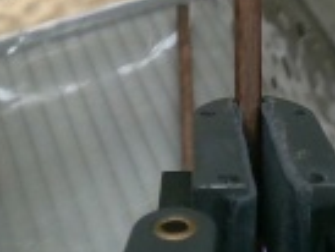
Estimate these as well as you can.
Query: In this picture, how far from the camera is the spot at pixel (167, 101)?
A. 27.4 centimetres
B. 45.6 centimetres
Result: A
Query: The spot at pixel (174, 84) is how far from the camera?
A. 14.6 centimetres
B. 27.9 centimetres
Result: B
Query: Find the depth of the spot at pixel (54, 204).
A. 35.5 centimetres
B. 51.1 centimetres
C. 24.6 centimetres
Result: C
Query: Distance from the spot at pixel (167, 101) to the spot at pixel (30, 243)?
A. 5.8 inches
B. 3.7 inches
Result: B
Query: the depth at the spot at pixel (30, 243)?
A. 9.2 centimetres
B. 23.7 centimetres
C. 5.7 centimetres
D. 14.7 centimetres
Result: B
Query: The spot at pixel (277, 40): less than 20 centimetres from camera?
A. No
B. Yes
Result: A
